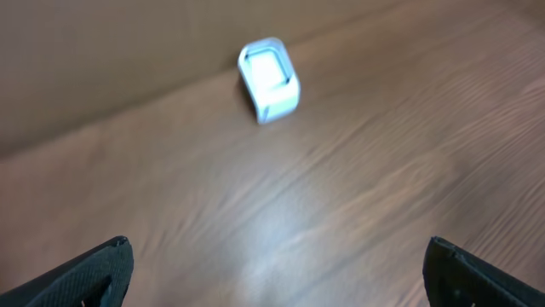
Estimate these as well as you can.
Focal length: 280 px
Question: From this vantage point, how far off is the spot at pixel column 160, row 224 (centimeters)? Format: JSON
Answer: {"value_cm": 46.1}

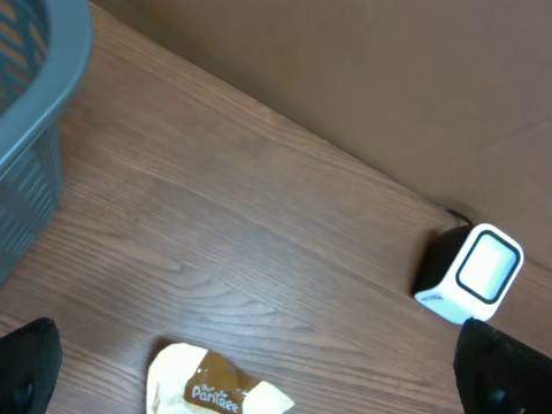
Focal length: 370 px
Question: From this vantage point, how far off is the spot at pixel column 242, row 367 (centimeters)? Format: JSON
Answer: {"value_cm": 43.4}

